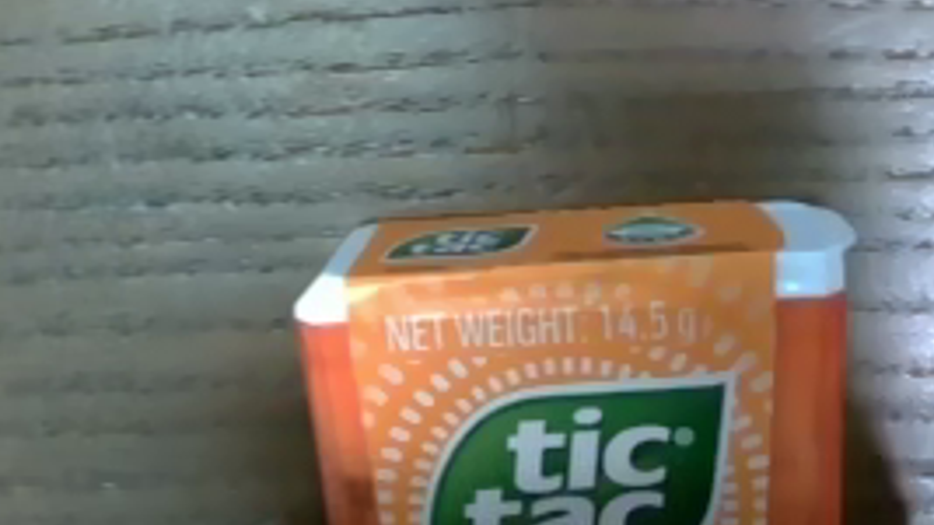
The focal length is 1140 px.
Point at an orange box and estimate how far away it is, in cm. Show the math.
Pixel: (575, 362)
Opposite edges: (330, 511), (837, 511)
Apparent span = 837 - 330 = 507 px
True span ≈ 3.7 cm
Distance = focal length * true span / apparent span = 1140 * 3.7 / 507 = 8.3 cm
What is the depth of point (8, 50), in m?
0.089
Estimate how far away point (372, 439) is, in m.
0.081
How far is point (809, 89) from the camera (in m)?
0.089
